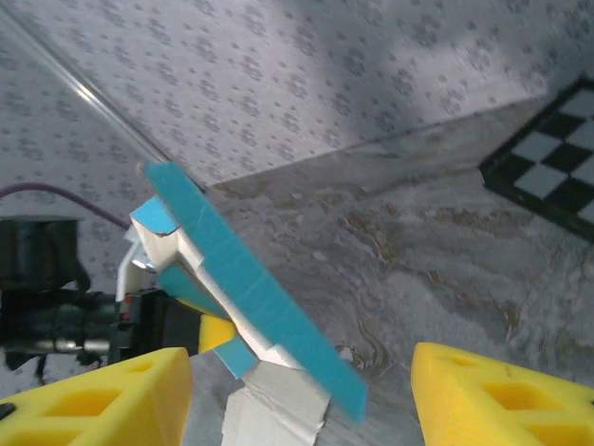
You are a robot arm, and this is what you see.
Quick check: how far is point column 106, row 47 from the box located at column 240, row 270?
roughly 76 cm
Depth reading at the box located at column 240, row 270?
roughly 14 cm
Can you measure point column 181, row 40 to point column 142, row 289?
roughly 50 cm
